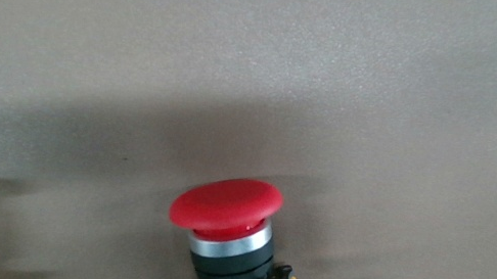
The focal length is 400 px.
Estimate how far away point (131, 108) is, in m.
0.147
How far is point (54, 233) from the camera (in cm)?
15.2
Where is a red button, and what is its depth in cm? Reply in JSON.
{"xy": [226, 210], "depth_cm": 13.3}
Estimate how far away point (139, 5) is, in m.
0.141
